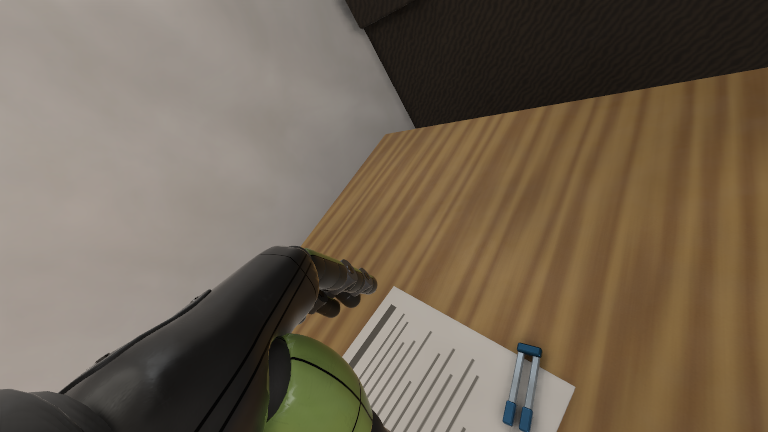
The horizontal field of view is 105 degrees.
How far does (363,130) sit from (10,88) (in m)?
0.927

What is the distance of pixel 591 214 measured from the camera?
0.420 meters

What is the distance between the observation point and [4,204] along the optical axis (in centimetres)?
57.8

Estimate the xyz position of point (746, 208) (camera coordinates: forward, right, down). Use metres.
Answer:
(0.332, 0.404, -0.008)

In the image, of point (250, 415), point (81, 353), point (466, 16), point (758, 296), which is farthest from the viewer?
point (466, 16)

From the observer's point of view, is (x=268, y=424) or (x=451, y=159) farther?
(x=451, y=159)

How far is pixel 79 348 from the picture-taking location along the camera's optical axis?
66.5cm

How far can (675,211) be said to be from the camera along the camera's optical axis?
36.7 cm

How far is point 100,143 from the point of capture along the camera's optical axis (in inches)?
26.39

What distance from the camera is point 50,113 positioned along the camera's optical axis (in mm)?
614

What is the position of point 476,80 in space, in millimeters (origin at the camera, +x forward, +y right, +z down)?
(1144, 355, -520)

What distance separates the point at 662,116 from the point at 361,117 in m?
0.960

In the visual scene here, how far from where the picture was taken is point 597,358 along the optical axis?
12.20 inches

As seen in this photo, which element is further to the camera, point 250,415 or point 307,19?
point 307,19

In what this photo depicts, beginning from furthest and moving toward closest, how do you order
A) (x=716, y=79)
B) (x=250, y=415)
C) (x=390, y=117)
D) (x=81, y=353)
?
(x=390, y=117)
(x=81, y=353)
(x=716, y=79)
(x=250, y=415)

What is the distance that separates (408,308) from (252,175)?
2.264 ft

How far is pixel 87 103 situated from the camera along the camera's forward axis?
652 millimetres

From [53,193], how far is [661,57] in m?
1.528

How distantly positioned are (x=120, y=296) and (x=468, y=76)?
1.277m

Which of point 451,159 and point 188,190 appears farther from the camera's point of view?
point 188,190

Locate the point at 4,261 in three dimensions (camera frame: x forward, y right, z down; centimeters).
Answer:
(58.2, -74.1, 8.9)

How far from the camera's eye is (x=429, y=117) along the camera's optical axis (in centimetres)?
139.6

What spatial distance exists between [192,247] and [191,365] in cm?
89.0
